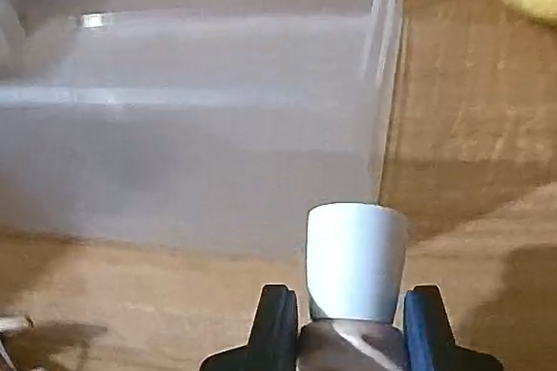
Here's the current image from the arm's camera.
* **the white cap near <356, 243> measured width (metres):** 0.020
